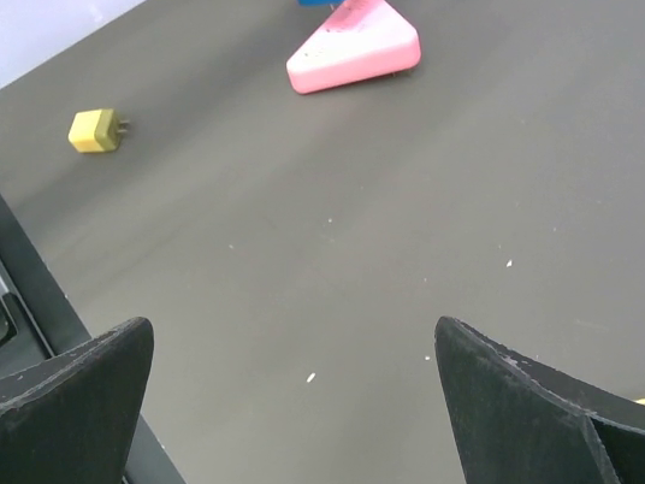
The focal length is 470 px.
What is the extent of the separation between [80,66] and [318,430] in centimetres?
53.0

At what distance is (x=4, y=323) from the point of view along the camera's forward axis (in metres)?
0.398

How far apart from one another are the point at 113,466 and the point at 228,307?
0.285m

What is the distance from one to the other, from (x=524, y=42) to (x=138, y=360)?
532 millimetres

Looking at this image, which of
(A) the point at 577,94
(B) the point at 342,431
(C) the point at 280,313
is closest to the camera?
(B) the point at 342,431

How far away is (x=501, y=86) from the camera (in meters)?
0.491

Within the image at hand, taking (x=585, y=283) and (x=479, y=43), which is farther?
(x=479, y=43)

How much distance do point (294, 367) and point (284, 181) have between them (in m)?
0.183

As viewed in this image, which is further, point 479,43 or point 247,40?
point 247,40

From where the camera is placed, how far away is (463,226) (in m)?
0.411

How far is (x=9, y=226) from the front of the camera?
0.475 metres

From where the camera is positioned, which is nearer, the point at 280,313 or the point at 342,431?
the point at 342,431

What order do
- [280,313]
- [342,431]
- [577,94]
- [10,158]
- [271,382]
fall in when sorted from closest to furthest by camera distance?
[342,431], [271,382], [280,313], [577,94], [10,158]

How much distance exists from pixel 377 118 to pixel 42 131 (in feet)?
1.253

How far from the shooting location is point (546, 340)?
0.355m

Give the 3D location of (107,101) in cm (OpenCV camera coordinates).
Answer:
(-25.1, -16.4, 54.7)

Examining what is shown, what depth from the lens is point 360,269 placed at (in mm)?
401

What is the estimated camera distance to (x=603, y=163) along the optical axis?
0.430 m

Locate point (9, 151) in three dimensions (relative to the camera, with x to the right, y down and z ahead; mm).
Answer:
(-358, -104, 526)

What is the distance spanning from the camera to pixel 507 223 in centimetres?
40.9

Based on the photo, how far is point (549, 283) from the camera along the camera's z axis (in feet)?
1.239

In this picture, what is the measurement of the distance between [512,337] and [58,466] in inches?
13.19

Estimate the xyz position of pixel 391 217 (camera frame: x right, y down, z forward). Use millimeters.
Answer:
(61, -22, 424)
